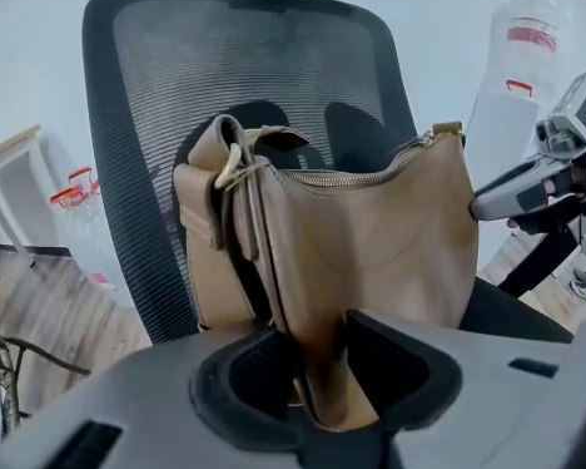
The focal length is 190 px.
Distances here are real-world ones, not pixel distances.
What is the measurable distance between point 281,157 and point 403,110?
10.65 inches

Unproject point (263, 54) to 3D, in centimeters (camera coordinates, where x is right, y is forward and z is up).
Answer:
(-4.4, 17.7, 21.8)

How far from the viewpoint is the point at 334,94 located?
0.695 ft

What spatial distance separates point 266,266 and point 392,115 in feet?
1.08

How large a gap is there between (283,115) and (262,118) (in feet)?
0.08

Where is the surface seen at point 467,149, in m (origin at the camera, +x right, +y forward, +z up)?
(0.709, 0.535, 0.345)

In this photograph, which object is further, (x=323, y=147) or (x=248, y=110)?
(x=323, y=147)

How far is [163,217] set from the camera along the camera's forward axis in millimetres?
152

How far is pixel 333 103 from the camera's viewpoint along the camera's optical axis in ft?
0.69

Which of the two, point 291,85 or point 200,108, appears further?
point 291,85

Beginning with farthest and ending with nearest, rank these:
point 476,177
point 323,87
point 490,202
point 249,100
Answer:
point 476,177, point 323,87, point 249,100, point 490,202

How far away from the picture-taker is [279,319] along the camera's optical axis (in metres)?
0.08

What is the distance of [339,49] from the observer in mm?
218

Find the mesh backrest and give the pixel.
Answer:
(233,67)

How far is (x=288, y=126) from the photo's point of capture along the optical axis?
7.40 inches

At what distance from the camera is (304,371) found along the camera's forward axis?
8.6 centimetres

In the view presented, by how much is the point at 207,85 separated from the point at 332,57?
196 millimetres

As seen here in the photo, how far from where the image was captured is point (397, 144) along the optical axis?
258 millimetres
